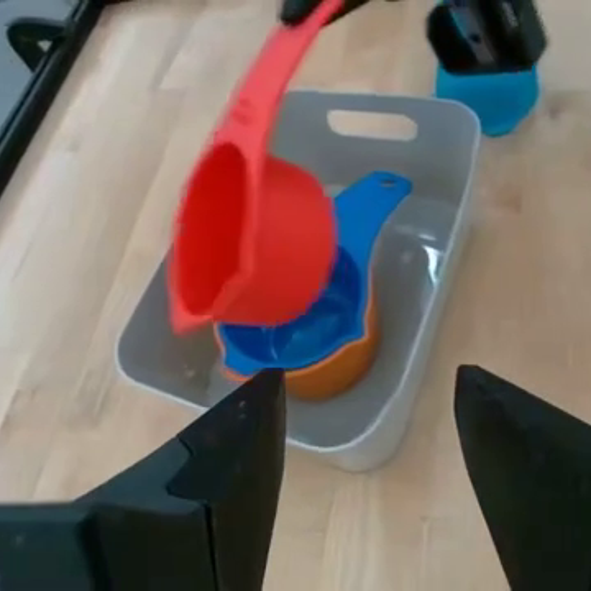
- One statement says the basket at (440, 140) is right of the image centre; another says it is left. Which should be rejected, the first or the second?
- The second.
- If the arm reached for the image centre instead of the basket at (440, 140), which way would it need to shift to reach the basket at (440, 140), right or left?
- Right.
